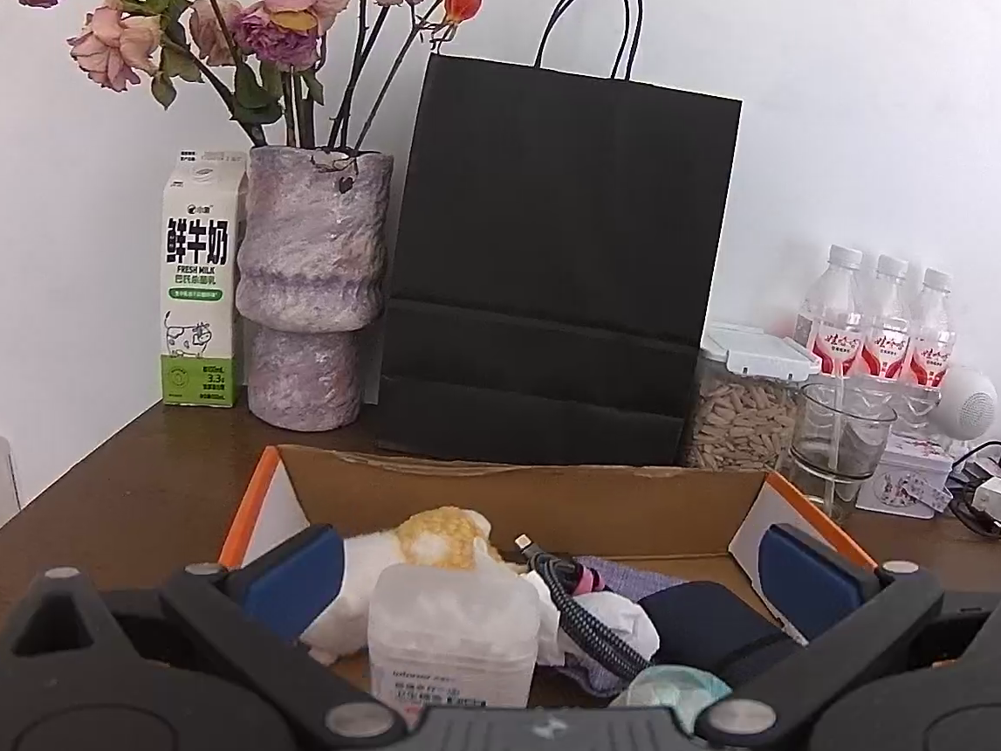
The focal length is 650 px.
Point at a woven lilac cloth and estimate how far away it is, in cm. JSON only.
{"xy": [584, 668], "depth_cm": 27.7}
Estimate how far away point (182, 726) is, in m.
0.05
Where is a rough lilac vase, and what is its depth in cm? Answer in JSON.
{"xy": [312, 254], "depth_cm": 48.6}
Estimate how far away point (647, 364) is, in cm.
52.8
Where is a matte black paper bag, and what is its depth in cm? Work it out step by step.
Pixel: (559, 226)
Edges: (404, 194), (717, 247)
Span in the image = √((717 − 404)² + (247 − 194)²) = 317 px
True span ≈ 25.0 cm
Depth = focal length × true span / span in the image = 650 × 25.0 / 317 = 51.3 cm
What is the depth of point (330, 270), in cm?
49.6
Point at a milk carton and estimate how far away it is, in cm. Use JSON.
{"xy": [206, 187], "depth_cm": 49.7}
